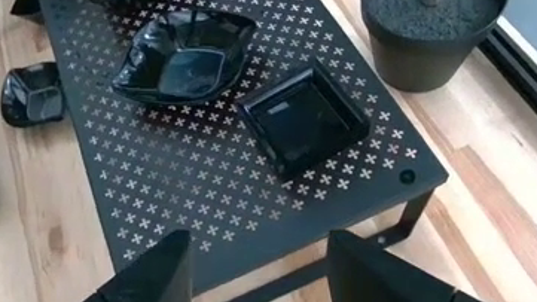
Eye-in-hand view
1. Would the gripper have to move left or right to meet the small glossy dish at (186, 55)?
Left.
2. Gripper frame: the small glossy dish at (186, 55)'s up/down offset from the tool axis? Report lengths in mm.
Up: 8 mm.
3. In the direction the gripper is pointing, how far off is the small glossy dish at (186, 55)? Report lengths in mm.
257 mm.
